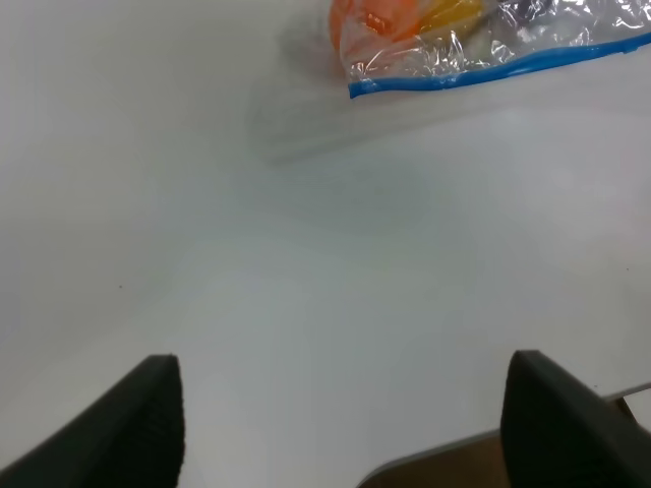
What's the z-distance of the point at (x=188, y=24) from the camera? 61 cm.
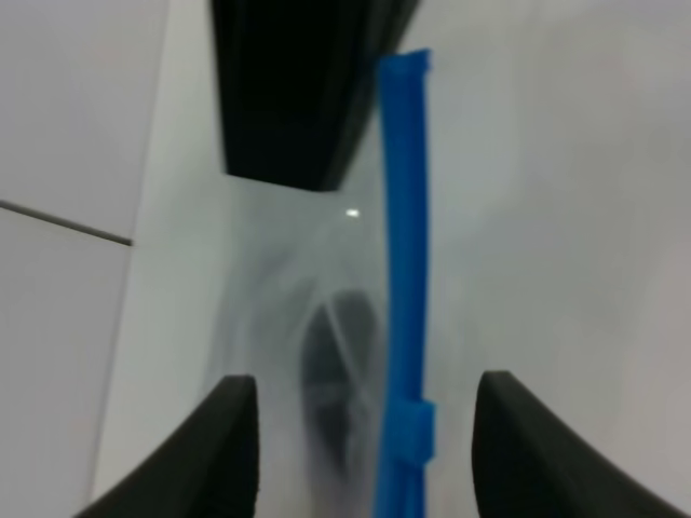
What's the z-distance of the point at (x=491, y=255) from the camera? 22 cm.
